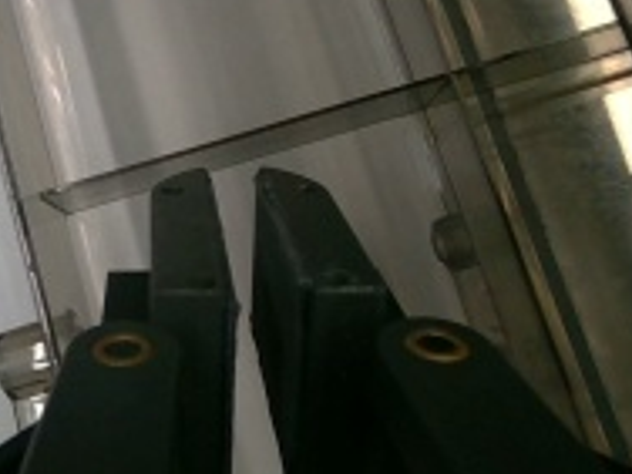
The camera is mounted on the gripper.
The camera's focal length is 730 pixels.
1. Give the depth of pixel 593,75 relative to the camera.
That's 17.4 cm.
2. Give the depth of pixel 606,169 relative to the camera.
That's 17.1 cm.
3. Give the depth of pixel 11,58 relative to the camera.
That's 15.3 cm.
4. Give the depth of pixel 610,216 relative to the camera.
That's 17.0 cm.
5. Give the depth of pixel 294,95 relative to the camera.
That's 16.3 cm.
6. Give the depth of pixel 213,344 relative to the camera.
That's 7.4 cm.
